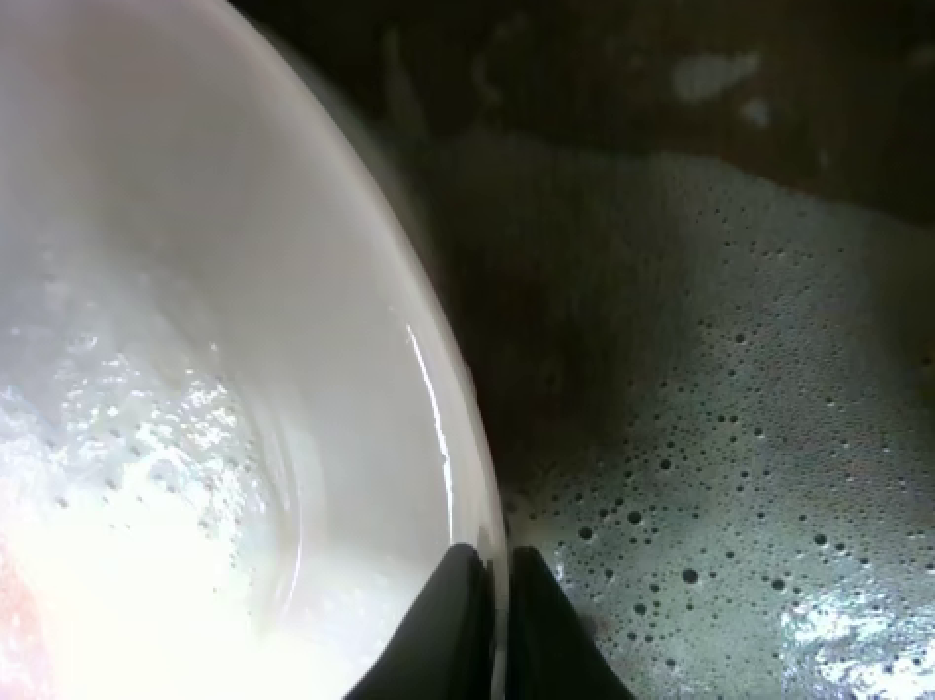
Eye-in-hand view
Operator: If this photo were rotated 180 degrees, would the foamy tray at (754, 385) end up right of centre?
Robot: No
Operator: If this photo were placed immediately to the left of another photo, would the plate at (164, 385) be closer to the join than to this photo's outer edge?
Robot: No
